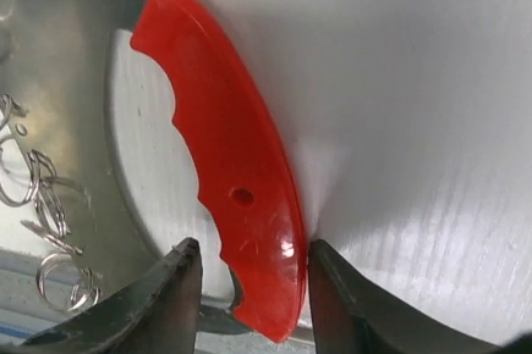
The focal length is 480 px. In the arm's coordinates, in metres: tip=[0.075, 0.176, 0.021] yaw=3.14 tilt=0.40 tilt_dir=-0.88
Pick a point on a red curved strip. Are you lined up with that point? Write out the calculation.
Red curved strip: pixel (221, 143)
Going straight down, the gripper lands at: (255, 251)
Offset right in the image ~ -0.009 m
Offset up in the image ~ 0.037 m
Image right, in the arm's axes = (cos(yaw), sin(yaw)) = (cos(3.14), sin(3.14)) = (-1.000, 0.002)
Image up, in the arm's axes = (-sin(yaw), cos(yaw)) = (-0.002, -1.000)
Move = offset right * image right + offset up * image up = -0.009 * (-1.000, 0.002) + 0.037 * (-0.002, -1.000) = (0.009, -0.037) m
New position = tip + move = (0.075, 0.176) + (0.009, -0.037) = (0.084, 0.139) m
Length of the move = sqrt(0.009**2 + (-0.037)**2) = 0.038 m
Lined up (within 0.02 m)? 0.038 >= 0.02, so no
